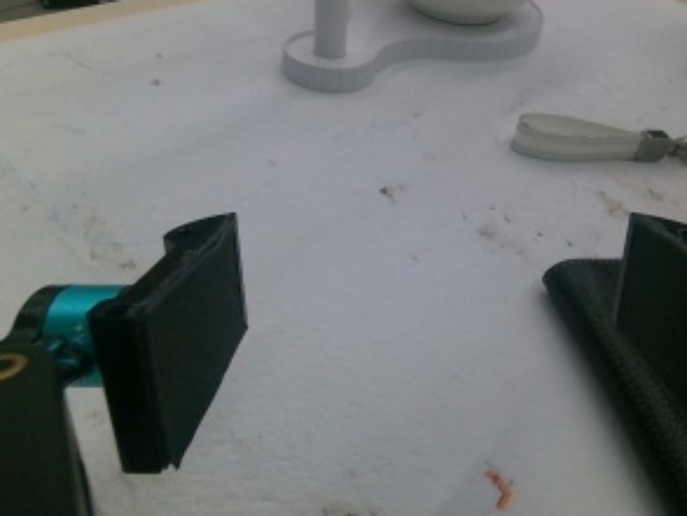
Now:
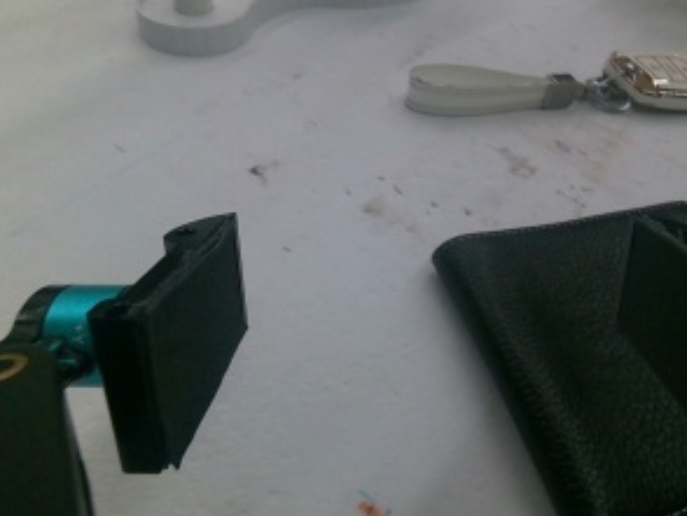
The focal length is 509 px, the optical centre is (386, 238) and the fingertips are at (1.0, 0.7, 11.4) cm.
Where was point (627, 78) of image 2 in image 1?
out of view
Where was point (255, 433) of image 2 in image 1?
[395, 405]
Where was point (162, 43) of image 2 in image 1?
[302, 79]
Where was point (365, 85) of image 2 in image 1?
[474, 127]
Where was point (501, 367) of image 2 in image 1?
[611, 373]
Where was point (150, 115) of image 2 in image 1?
[294, 138]
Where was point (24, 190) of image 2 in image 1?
[199, 190]
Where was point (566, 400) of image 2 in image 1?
[670, 402]
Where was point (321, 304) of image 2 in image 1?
[445, 307]
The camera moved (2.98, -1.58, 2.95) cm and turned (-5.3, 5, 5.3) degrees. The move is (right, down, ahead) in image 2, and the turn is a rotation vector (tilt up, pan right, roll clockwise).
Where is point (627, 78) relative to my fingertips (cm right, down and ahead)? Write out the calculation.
Same point in image 1: out of view, so can't triangulate
Depth by eye: about 27.2 cm
Right of the camera = (x - centre x) * depth / focal length = (627 - 386) * 27.2 / 509 = 12.9 cm
Down from the camera = (y - centre y) * depth / focal length = (78 - 238) * 27.2 / 509 = -8.6 cm
Offset = (right, down, depth) - fingertips = (12.9, -8.6, 27.2) - (1.0, 0.7, 11.4) = (11.9, -9.3, 15.8) cm
Between the fingers? no
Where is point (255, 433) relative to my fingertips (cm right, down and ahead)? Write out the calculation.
Same point in image 1: (395, 405)
Lens distortion: small
With the camera's turn undone = (395, 405) rotated by (5.3, -5, -5.3) degrees = (364, 355)
Disparity in x = 364 - 255 = 109 px
Pixels from centre = 364 - 386 = -22 px
Depth = (focal length * move right - pixels from centre * move ahead) / disparity = (509 * 2.98 - (-22) * 2.95) / 109 = (1516.82 - (-64.9)) / 109 = 1581.72 / 109 = 14.5 cm
Right of the camera = (x - centre x) * depth / focal length = (255 - 386) * 14.5 / 509 = -3.7 cm
Down from the camera = (y - centre y) * depth / focal length = (433 - 238) * 14.5 / 509 = 5.6 cm
Offset = (right, down, depth) - fingertips = (-3.7, 5.6, 14.5) - (1.0, 0.7, 11.4) = (-4.7, 4.9, 3.1) cm
Between the fingers? no
